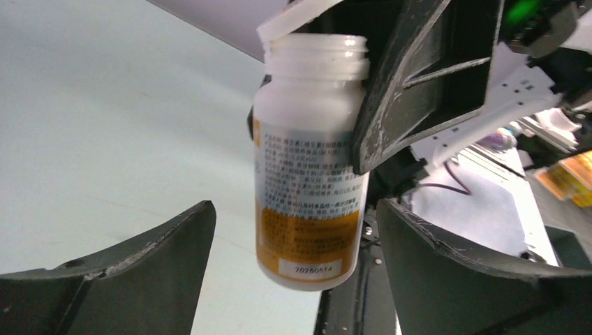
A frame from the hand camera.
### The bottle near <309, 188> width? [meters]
0.036 meters

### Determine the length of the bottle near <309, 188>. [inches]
3.9 inches

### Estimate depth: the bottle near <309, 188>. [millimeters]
108 millimeters

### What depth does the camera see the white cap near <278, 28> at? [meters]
0.100 meters

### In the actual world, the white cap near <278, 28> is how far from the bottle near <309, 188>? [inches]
2.2 inches

